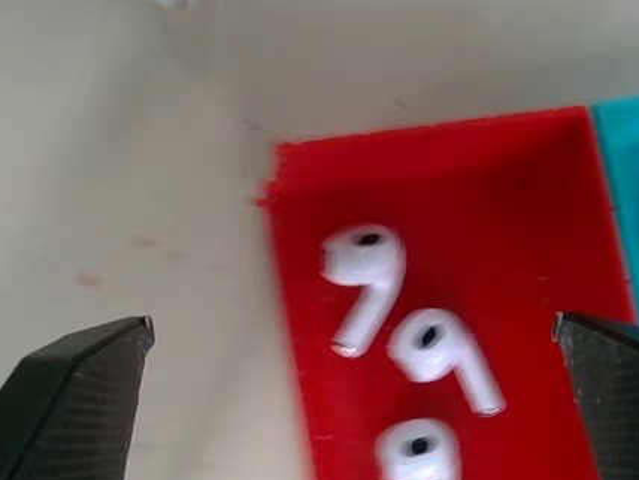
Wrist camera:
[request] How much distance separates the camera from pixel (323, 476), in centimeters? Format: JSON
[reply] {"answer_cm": 15.5}
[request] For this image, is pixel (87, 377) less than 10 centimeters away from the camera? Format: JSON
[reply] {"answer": true}
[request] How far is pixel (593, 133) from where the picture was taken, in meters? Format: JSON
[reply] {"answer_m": 0.148}
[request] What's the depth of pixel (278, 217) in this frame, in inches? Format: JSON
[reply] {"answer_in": 6.6}
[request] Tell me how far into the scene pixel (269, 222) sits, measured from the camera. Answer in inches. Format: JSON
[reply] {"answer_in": 6.7}
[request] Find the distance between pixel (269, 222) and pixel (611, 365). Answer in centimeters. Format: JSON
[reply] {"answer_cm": 10.6}
